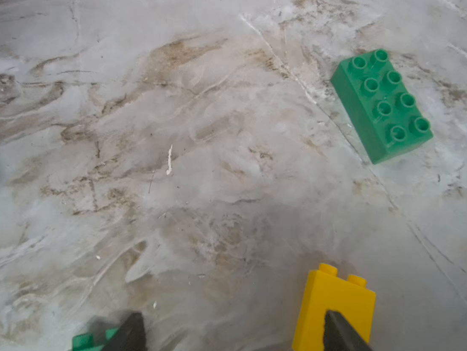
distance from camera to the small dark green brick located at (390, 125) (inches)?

Maybe 6.7in.

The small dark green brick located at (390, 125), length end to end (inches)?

That's around 2.5in.

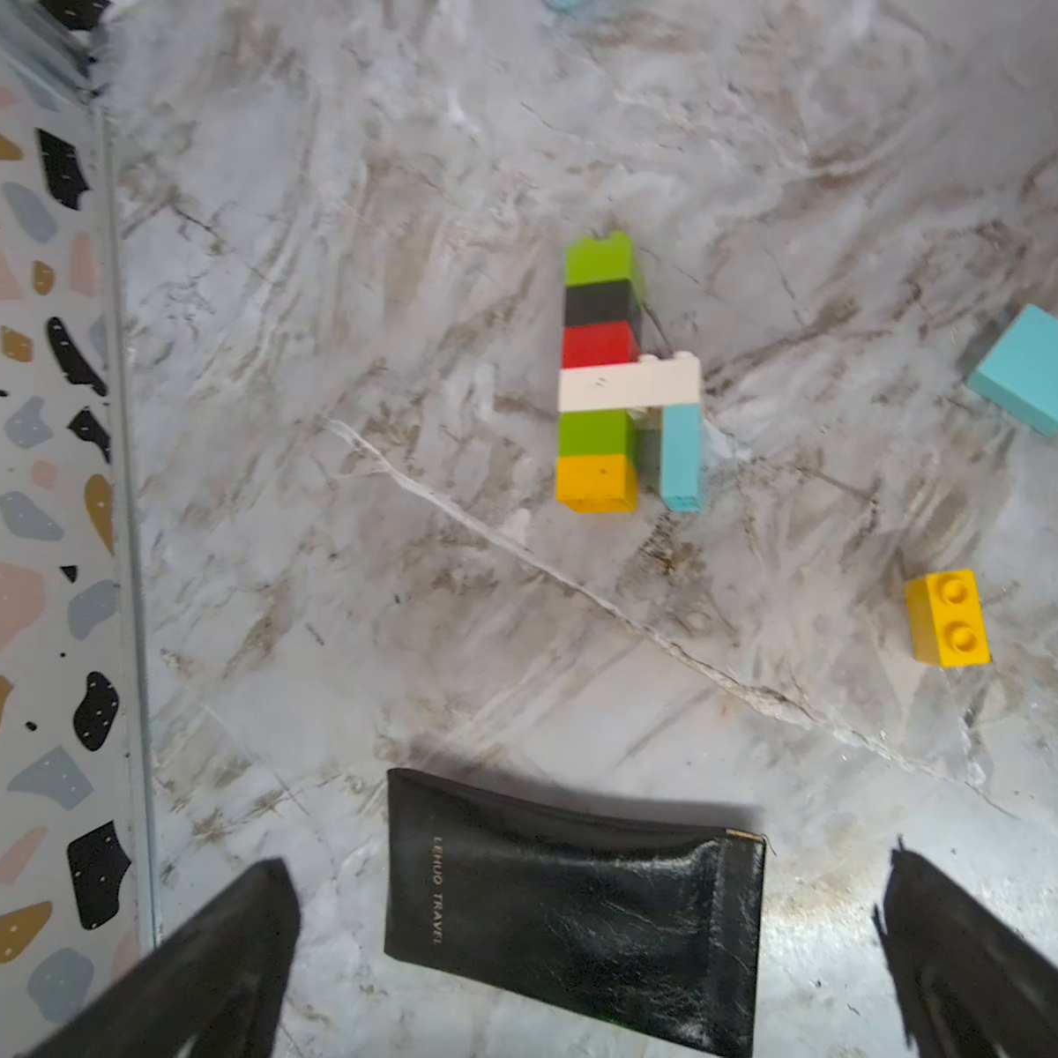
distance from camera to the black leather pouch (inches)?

Maybe 10.2in.

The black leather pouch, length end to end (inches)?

That's around 6.7in.

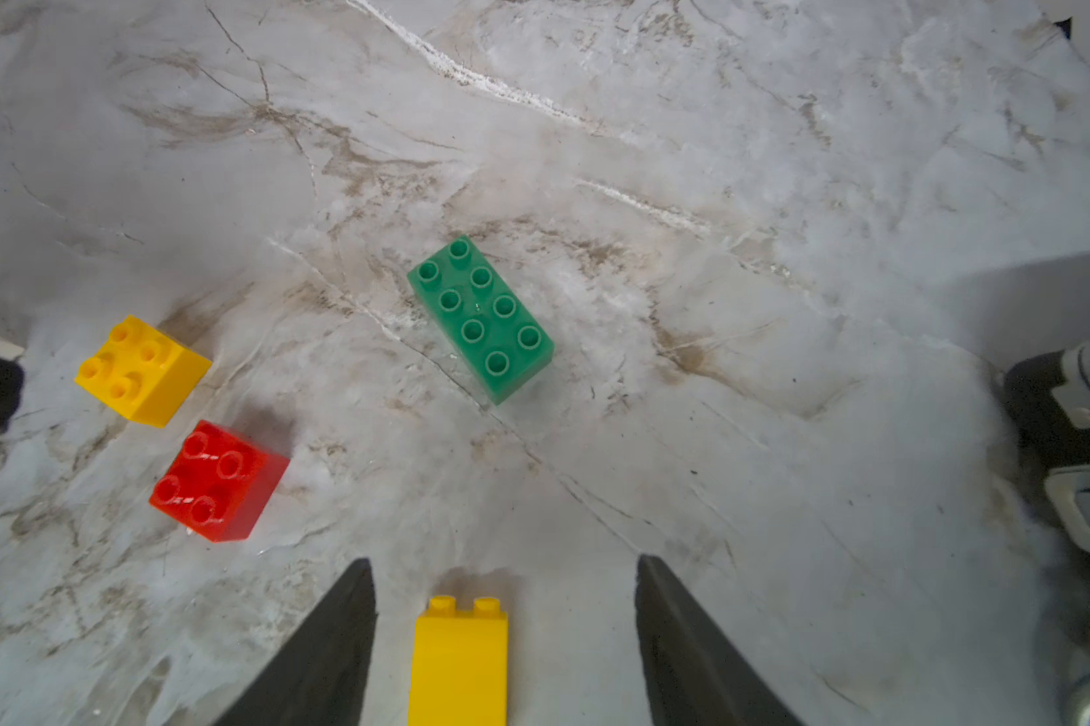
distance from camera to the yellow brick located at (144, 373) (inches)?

Maybe 7.0in.

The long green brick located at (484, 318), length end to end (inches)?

That's around 2.6in.

